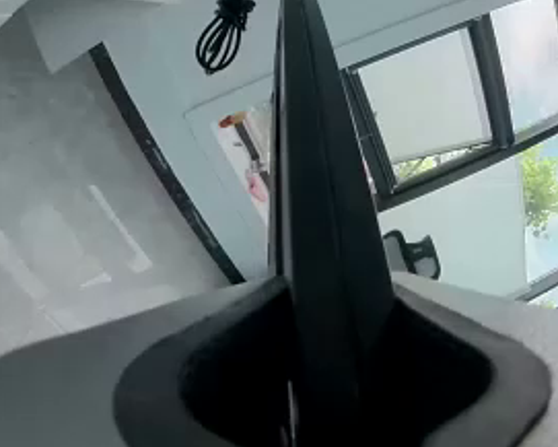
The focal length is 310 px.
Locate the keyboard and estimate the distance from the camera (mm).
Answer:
(318, 221), 109 mm

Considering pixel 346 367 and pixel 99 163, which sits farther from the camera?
pixel 99 163

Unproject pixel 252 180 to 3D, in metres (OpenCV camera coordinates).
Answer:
(-0.145, -0.225, 1.662)

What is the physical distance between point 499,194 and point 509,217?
275mm

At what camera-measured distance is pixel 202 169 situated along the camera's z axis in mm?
1535

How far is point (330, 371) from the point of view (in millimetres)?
97

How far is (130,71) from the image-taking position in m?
1.257

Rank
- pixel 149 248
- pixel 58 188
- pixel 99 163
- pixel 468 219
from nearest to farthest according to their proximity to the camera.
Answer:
pixel 58 188
pixel 99 163
pixel 149 248
pixel 468 219

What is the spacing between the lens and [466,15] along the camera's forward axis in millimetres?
1013

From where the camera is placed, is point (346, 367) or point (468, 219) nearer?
point (346, 367)

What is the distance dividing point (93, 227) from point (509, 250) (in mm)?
2819

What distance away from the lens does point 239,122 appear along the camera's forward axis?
1603mm

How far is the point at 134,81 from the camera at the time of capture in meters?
1.283

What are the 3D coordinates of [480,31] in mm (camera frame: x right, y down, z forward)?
(1121, -1001, 1268)

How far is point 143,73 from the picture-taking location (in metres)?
1.261

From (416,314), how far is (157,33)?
4.825ft

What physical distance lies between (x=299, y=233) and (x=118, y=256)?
133.8 cm

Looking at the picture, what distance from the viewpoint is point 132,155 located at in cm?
142.7
